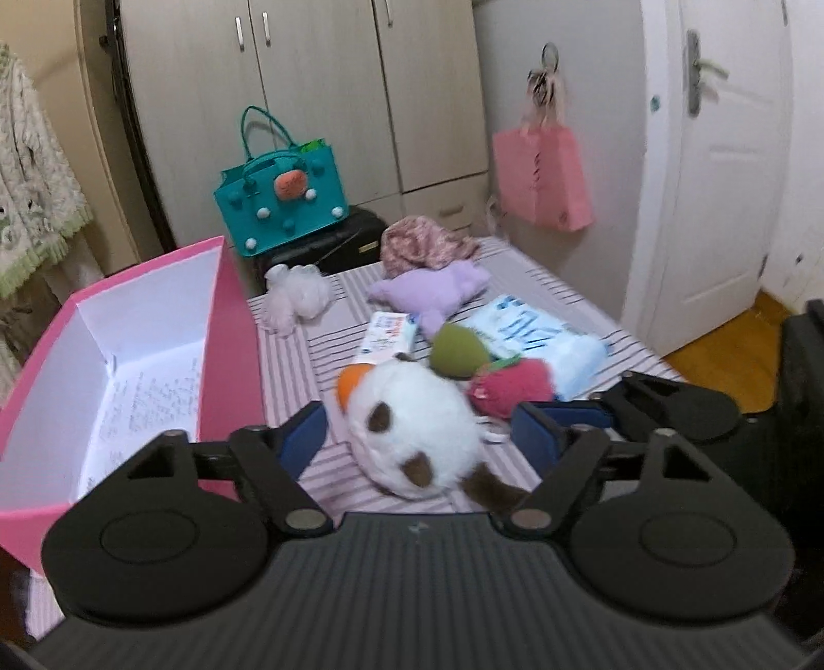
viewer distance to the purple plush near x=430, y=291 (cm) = 35.2
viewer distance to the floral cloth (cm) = 37.1
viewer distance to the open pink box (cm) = 34.8
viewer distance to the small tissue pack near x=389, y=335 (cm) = 32.1
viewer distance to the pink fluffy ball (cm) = 23.3
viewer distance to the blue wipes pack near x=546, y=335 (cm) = 30.5
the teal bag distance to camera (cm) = 78.8
